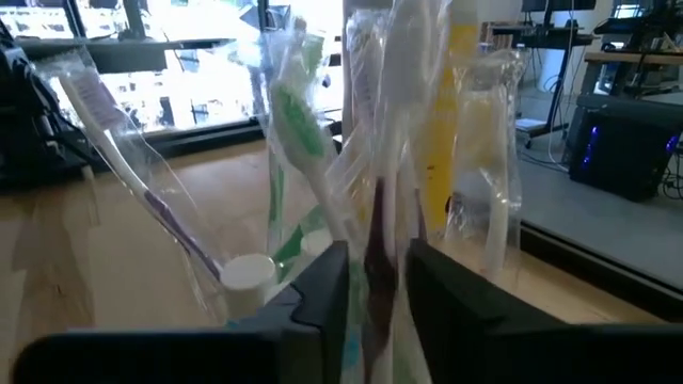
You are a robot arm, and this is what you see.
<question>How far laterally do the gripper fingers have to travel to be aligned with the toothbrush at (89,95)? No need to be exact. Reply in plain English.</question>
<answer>Looks like 0.13 m to the left.</answer>
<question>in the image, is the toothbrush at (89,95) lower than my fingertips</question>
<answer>No.</answer>
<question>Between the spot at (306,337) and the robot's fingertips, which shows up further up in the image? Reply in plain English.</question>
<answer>The robot's fingertips are further up in the image.</answer>
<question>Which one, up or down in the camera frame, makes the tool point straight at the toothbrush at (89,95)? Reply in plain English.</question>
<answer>Up from the camera's view.</answer>
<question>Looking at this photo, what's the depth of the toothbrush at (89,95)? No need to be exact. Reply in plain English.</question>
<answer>Estimated at 0.16 m.</answer>
